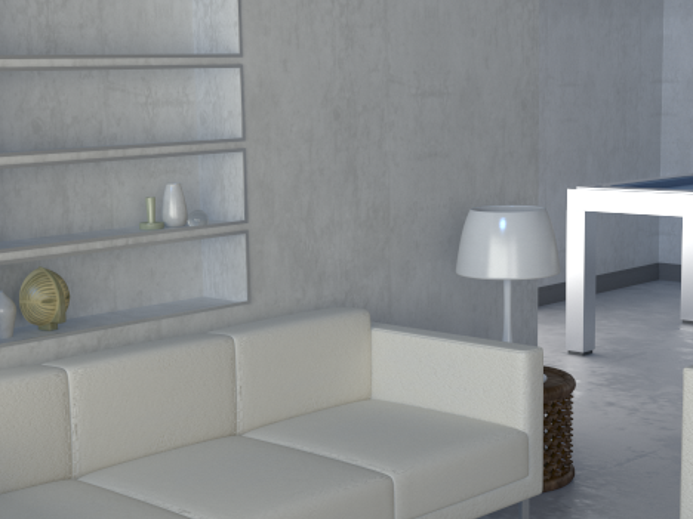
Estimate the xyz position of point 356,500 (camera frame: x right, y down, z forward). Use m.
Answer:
(0.02, 0.60, 3.25)

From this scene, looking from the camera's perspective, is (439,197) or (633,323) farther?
(633,323)

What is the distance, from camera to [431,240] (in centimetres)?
468

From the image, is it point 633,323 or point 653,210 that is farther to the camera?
point 633,323

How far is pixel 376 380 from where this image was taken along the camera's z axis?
4.15m

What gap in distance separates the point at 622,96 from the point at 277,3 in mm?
4774

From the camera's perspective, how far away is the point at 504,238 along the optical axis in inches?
169

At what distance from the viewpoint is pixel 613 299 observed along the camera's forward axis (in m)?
8.14

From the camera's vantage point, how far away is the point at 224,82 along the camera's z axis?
4.03 meters

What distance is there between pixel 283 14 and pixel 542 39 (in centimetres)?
395

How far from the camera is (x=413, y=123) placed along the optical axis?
456 centimetres

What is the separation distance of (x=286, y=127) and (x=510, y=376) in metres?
1.06

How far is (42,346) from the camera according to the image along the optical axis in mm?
3542

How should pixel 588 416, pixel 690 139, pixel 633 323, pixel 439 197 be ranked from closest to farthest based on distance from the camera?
pixel 439 197 → pixel 588 416 → pixel 633 323 → pixel 690 139

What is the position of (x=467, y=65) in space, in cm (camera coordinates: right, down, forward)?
(43, -69, 474)

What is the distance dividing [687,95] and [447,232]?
439cm

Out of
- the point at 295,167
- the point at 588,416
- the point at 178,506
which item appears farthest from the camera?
the point at 588,416

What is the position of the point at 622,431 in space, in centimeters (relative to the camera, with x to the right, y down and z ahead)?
(107, 66, 510)

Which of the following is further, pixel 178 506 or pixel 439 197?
pixel 439 197

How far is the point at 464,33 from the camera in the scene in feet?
15.5

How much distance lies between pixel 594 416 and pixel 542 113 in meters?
2.91

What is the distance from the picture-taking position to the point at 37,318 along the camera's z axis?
11.9 feet

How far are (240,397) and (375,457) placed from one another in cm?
50
